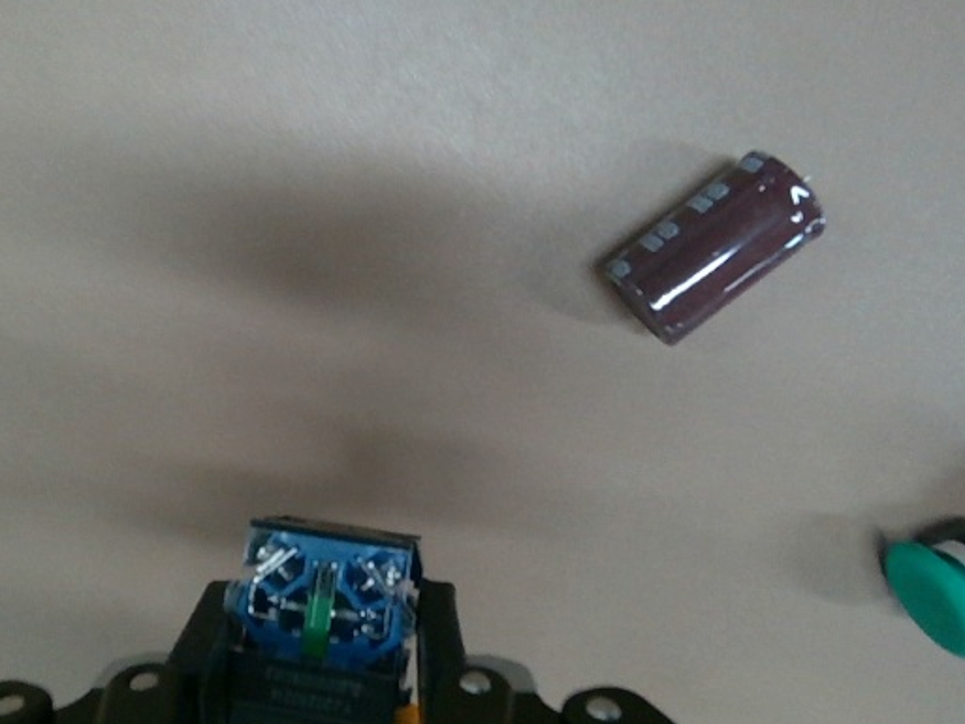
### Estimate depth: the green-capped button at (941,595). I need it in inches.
~9in

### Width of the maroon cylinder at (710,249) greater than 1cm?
yes

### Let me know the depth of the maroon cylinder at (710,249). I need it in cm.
~19cm

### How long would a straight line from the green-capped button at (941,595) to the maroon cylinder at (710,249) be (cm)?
~14cm

